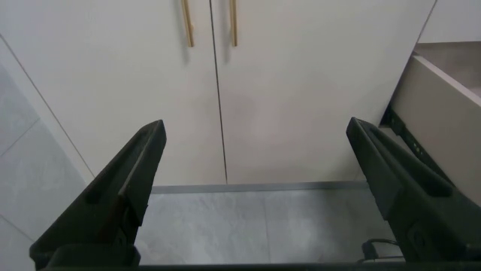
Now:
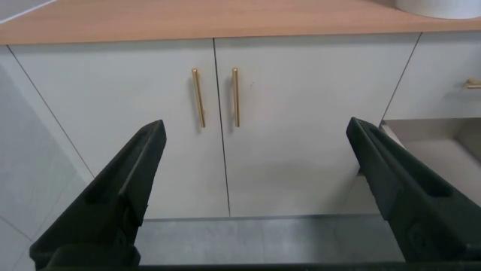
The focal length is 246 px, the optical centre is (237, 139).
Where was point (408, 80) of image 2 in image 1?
out of view
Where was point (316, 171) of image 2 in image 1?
[329, 120]
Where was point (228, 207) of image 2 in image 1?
[224, 173]
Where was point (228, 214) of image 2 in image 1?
[225, 182]
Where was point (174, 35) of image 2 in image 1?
out of view
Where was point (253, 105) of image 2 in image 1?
[254, 17]
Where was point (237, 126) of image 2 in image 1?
[235, 46]
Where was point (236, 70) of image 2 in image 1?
out of view
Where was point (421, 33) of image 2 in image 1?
out of view
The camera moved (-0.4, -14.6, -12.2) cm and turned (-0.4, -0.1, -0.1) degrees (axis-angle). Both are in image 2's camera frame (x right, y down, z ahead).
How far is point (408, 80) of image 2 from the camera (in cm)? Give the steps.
Same point in image 1: out of view, so can't triangulate
Depth ≈ 52.9 cm
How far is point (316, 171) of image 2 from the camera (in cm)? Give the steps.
Same point in image 1: (329, 120)
Lens distortion: small
Corrected for the turn = (329, 120) rotated by (0.4, 0.1, 0.1) degrees = (330, 118)
Parallax in y = 118 − 171 = -53 px
Pixels from centre = 118 − 139 = -21 px
Depth = (focal length × move down − pixels from centre × move ahead) / parallax = (246 × (-14.6) − (-21) × (-12.2)) / (-53) = (-3591.6 − 256.2) / (-53) = -3847.8 / (-53) = 72.6 cm
